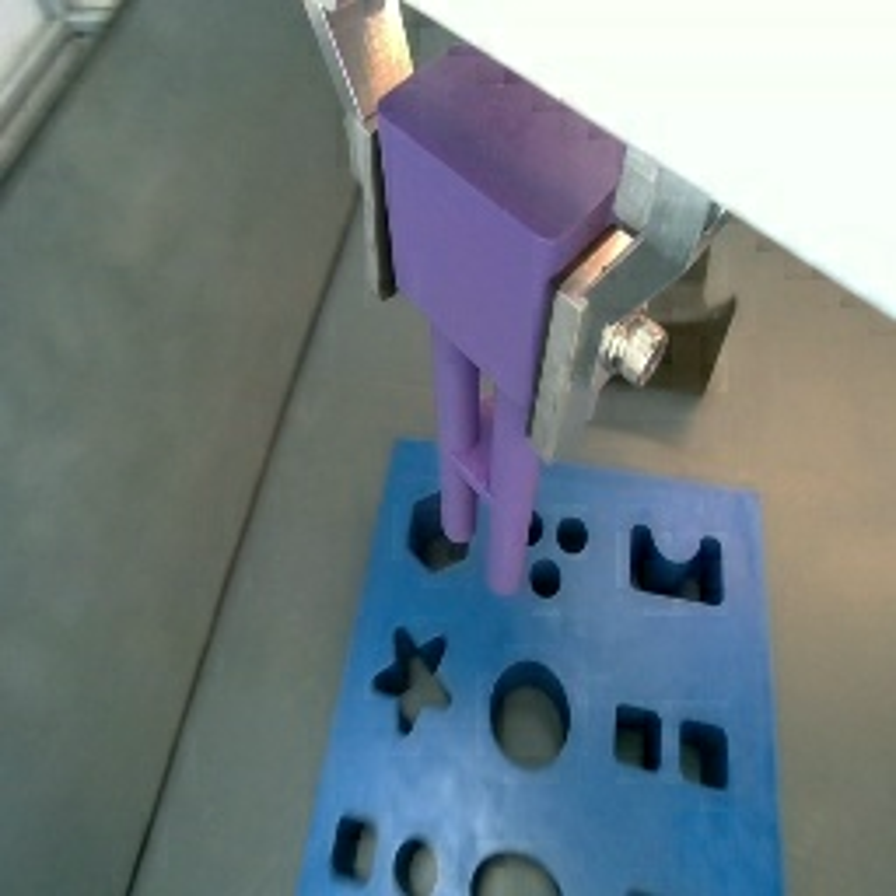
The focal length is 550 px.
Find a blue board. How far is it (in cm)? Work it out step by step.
Position in the image: (638, 624)
Endpoints: (348, 668), (768, 668)
Apparent size = 768 - 348 = 420 px
True size ≈ 22.8 cm
Depth = focal length × true size / apparent size = 550 × 22.8 / 420 = 29.9 cm
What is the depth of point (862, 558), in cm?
35.0
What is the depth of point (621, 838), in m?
0.27
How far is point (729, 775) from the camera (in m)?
0.27
